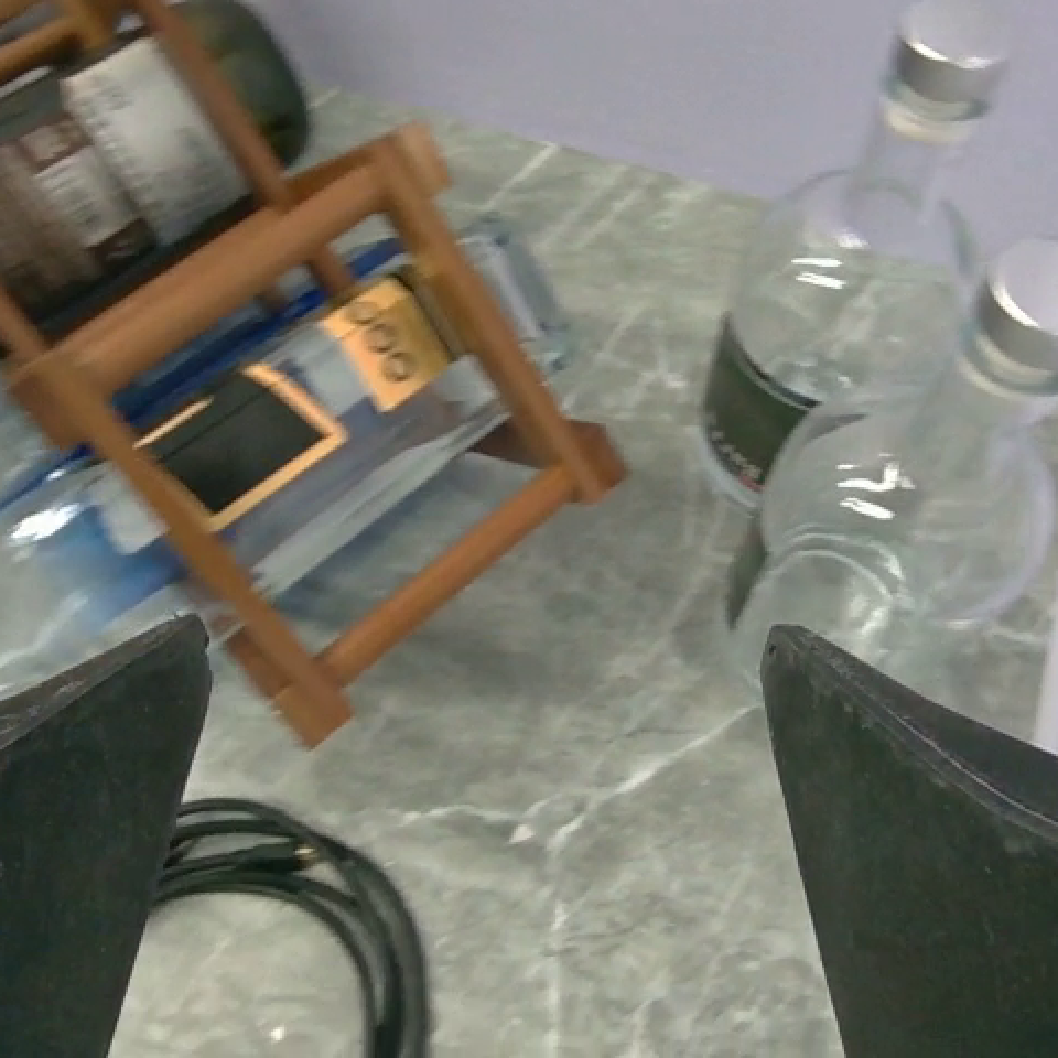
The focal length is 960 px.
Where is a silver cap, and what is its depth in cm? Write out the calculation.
Position in the image: (937, 76)
Endpoints: (895, 54), (1008, 54)
Span in pixels = 1008 - 895 = 113 px
Physical span ≈ 3.0 cm
Depth = focal length × physical span / span in pixels = 960 × 3.0 / 113 = 25.5 cm
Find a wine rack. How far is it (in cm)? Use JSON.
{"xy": [62, 375], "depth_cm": 23.1}
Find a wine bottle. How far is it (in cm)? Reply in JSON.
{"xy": [82, 177], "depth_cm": 34.5}
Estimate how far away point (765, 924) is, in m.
0.388
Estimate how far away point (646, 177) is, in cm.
57.5
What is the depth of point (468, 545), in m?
0.291
